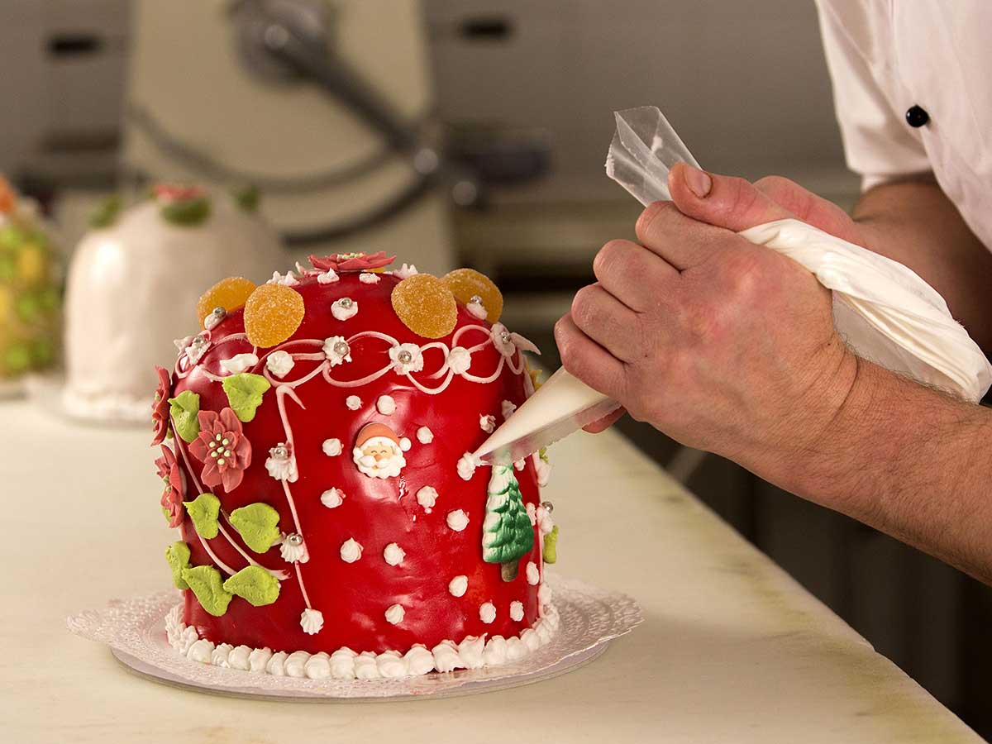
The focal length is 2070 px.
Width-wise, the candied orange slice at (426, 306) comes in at 3.4cm.
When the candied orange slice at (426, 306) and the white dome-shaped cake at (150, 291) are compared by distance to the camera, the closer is the candied orange slice.
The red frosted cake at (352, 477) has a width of 19.9cm.
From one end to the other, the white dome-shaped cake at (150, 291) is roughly 21.5cm.
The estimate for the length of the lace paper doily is 27.0cm.
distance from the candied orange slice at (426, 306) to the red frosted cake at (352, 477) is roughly 9.1cm
